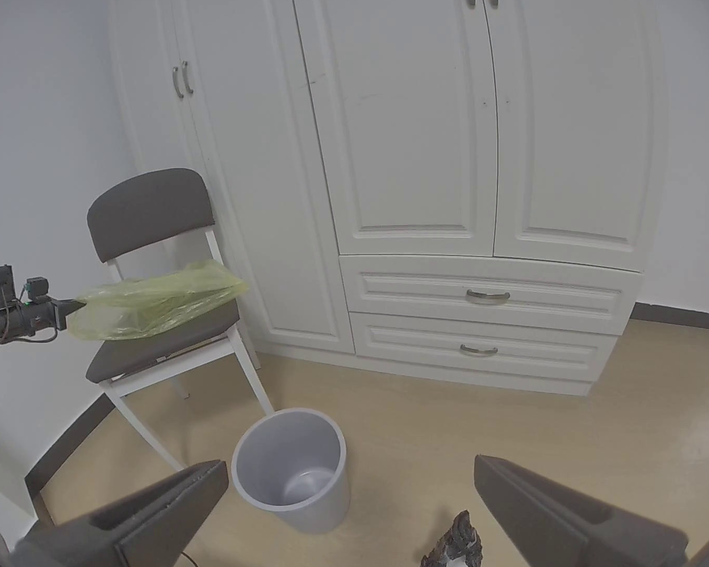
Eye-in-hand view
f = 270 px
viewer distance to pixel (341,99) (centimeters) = 57
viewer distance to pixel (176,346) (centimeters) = 49
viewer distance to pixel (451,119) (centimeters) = 52
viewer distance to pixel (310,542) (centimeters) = 44
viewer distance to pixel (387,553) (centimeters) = 40
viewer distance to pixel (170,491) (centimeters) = 5
